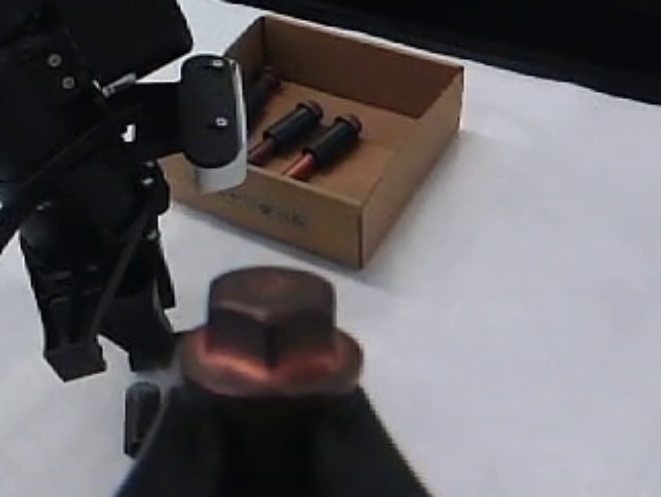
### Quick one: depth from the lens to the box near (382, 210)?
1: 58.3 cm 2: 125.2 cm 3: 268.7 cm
1

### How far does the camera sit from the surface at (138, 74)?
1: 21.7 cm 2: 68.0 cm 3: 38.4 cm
3

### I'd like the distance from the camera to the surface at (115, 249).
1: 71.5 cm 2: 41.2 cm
2

